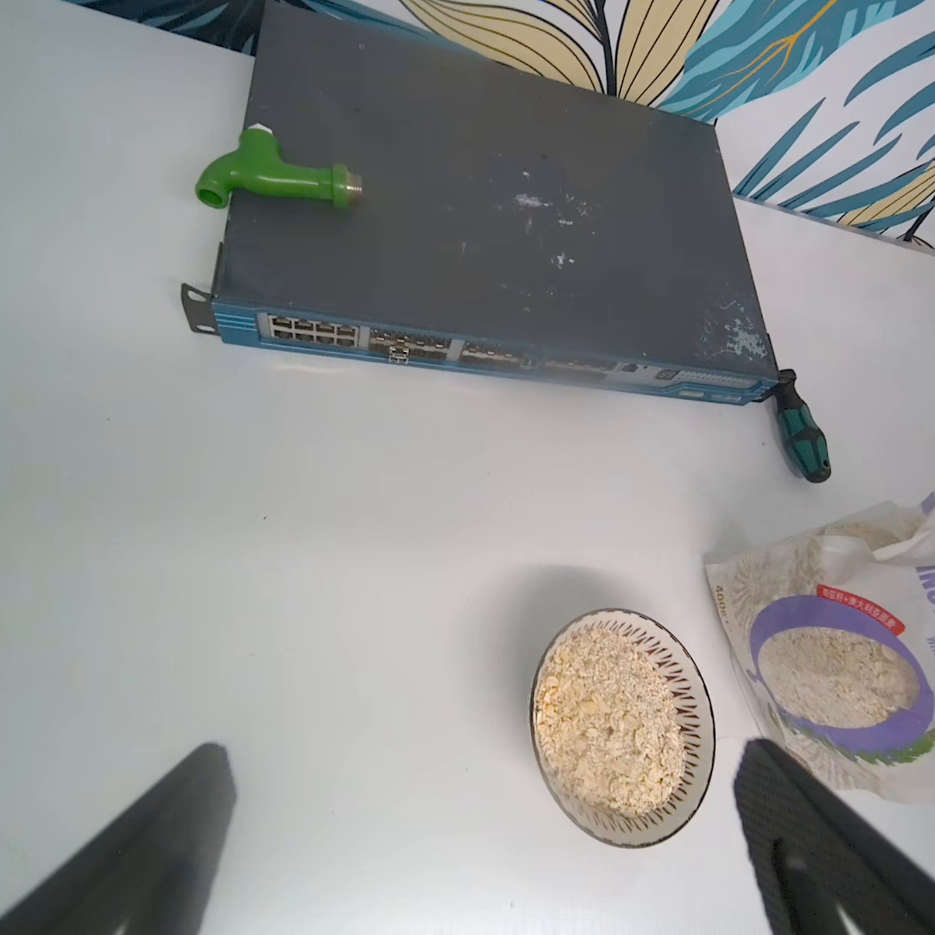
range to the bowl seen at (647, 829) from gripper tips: 9.8 inches
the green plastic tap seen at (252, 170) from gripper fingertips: 14.8 inches
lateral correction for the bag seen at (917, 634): right
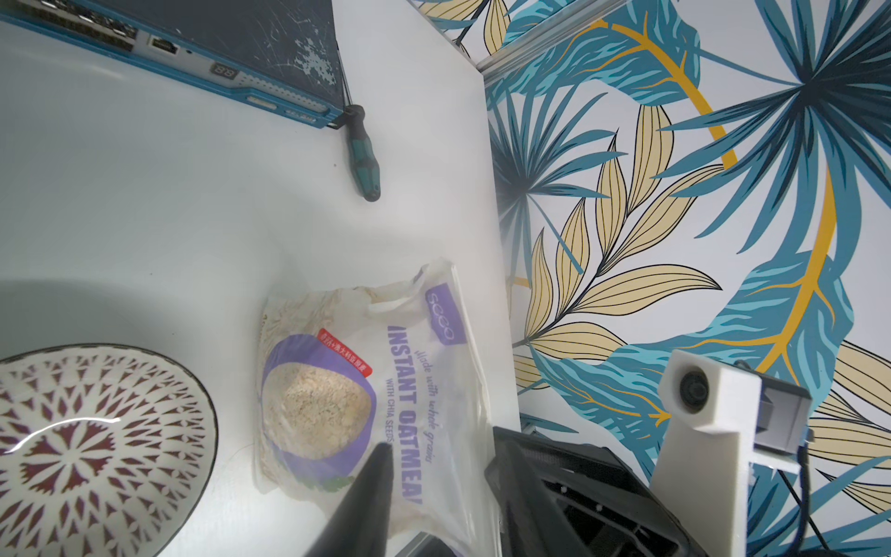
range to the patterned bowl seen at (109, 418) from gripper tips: 8.7 inches
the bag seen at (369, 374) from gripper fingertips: 3.4 inches
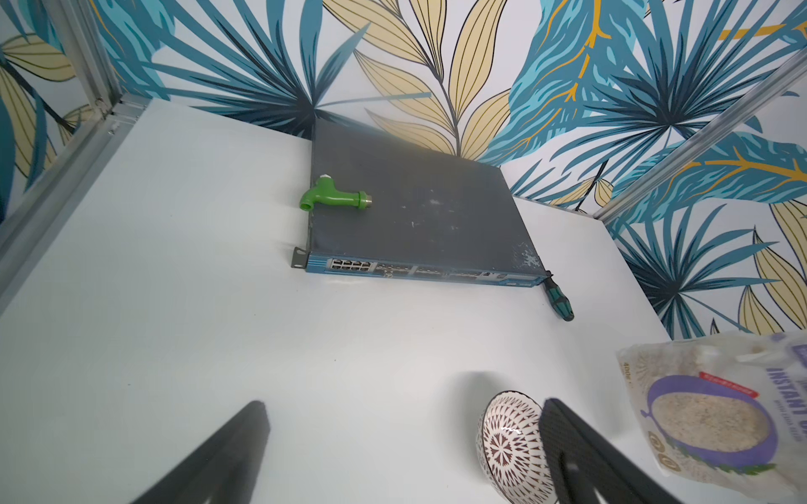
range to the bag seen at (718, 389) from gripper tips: 16.0 inches
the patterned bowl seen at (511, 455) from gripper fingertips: 14.3 inches
